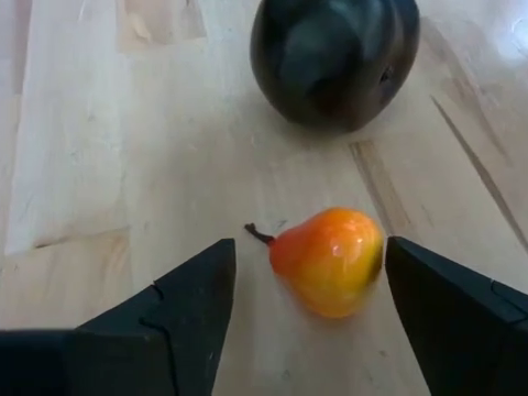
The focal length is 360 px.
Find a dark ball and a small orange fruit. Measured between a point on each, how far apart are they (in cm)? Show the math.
Dark ball: pixel (332, 45), depth ≈ 10.5 cm
Small orange fruit: pixel (327, 252), depth ≈ 9.7 cm
Offset across the image ≈ 6.0 cm
Depth offset = 10.5 - 9.7 = 0.8 cm
Total distance = sqrt(offset across the image^2 + depth offset^2) = sqrt(6.0^2 + 0.8^2) = 6.1 cm
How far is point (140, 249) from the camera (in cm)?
12.5
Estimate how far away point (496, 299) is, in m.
0.067
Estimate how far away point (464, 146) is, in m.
0.144
